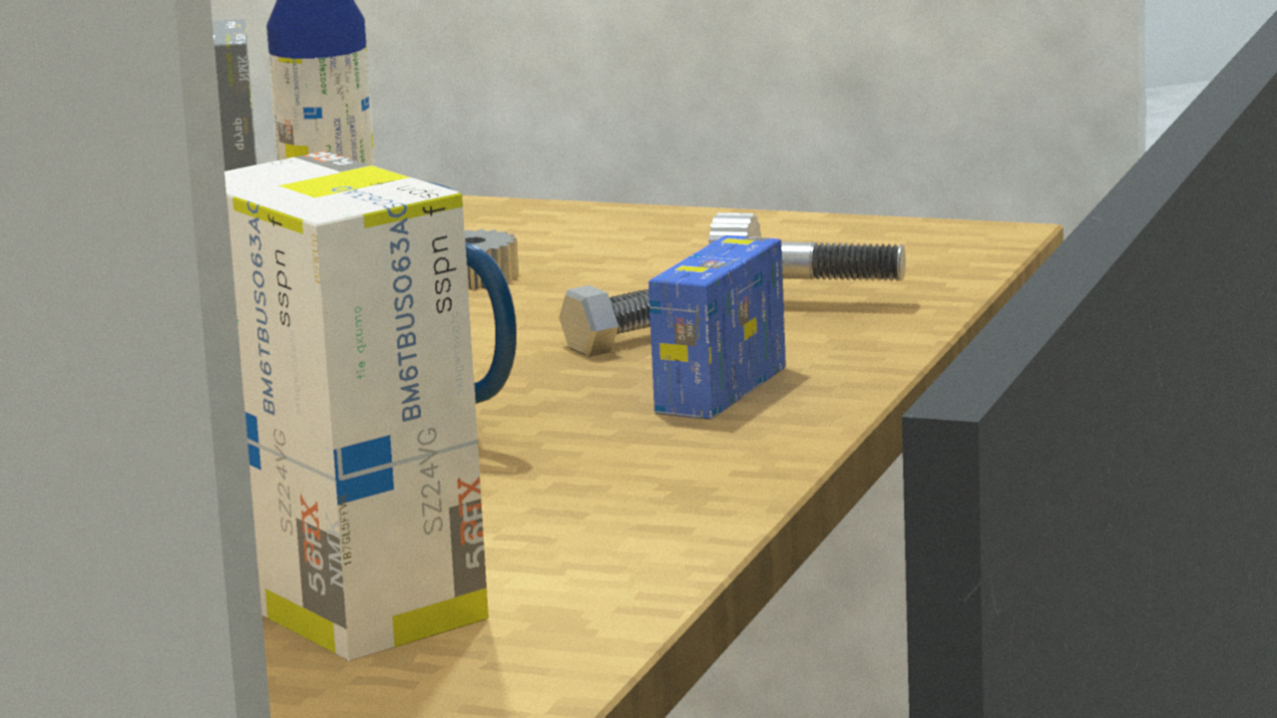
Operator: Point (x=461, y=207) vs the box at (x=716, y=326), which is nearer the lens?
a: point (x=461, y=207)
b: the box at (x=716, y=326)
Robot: a
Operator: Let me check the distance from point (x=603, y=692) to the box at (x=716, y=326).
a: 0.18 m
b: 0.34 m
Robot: b
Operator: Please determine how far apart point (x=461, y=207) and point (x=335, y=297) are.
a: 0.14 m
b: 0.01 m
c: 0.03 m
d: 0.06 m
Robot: d
